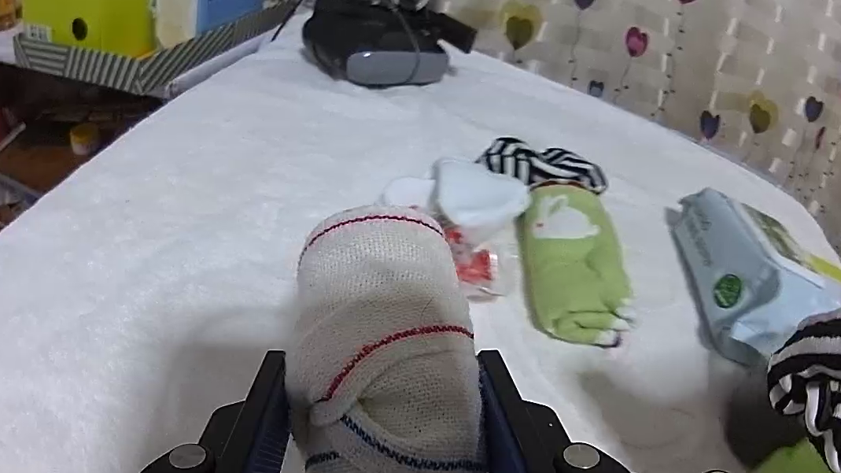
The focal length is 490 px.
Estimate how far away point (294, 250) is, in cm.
26.2
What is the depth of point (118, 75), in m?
0.39
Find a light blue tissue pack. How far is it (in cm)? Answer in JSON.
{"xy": [754, 283], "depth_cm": 23.8}
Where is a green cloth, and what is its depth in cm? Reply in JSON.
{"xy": [570, 251], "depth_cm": 26.1}
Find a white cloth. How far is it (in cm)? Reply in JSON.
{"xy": [382, 389], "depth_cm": 9.1}
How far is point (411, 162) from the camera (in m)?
0.35
